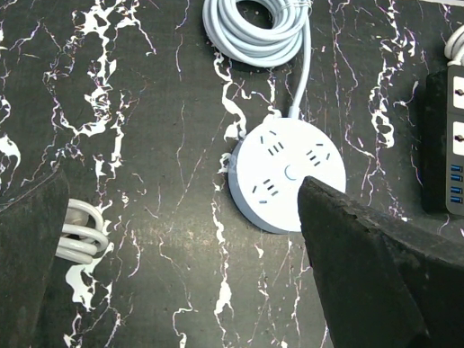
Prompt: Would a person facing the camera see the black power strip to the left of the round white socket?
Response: yes

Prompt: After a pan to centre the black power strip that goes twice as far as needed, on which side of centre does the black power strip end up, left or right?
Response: left

